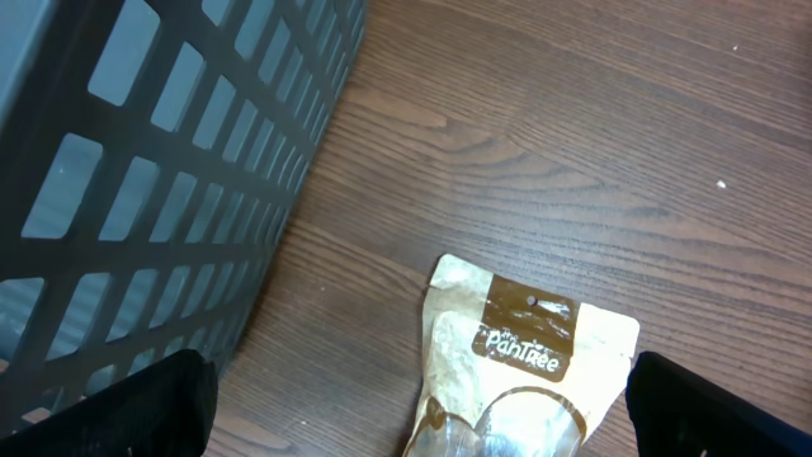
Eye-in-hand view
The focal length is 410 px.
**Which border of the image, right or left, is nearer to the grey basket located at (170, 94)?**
left

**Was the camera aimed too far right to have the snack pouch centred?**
no

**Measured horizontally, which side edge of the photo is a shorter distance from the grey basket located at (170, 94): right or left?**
left

